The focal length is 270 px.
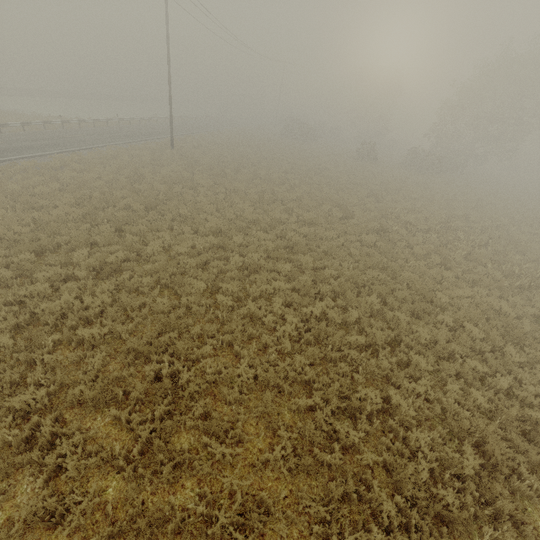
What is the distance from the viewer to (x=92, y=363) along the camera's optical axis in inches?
253

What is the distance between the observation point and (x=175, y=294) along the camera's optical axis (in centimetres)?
916

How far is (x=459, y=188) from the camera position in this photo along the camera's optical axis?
1151 inches

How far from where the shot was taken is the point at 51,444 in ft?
16.6

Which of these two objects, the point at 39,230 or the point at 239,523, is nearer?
the point at 239,523

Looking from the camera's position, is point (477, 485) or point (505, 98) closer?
point (477, 485)

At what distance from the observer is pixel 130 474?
4613mm

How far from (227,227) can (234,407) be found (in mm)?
8893

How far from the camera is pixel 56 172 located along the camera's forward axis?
16.7 m

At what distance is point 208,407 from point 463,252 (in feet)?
48.4

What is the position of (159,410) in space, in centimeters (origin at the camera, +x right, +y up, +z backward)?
(-227, -289, -555)

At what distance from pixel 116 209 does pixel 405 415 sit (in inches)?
564

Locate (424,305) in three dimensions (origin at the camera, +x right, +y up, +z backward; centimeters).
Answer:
(553, -128, -965)

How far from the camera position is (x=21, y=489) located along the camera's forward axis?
4520 mm

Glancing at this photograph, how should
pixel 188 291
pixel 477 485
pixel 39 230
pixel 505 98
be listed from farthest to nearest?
pixel 505 98, pixel 39 230, pixel 188 291, pixel 477 485

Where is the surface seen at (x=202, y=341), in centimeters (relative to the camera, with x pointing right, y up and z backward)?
(-193, -202, -766)

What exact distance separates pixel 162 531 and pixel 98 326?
4.69 metres

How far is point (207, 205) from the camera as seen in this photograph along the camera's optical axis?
14.8 meters

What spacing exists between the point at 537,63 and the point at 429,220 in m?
28.4

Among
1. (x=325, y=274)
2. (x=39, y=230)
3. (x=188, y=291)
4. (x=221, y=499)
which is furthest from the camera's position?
(x=39, y=230)

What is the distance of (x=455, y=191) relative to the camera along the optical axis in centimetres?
2702

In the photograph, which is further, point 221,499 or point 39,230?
point 39,230

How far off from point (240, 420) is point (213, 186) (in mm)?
16326
